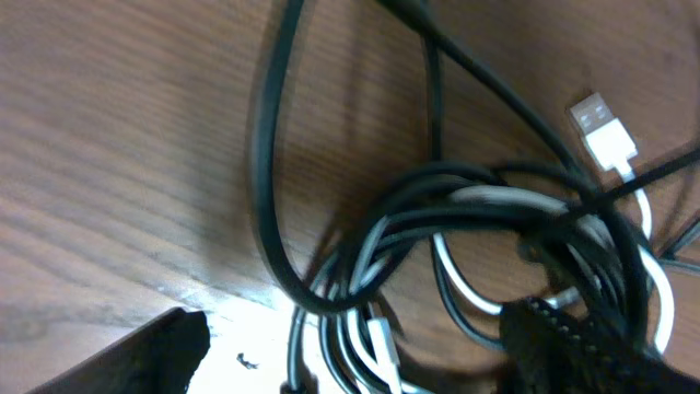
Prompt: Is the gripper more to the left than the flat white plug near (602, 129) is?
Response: yep

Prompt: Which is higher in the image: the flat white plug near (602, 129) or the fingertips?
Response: In the image, the flat white plug near (602, 129) appears higher than the fingertips.

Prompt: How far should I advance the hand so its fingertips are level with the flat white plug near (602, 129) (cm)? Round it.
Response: Around 7 cm forward.

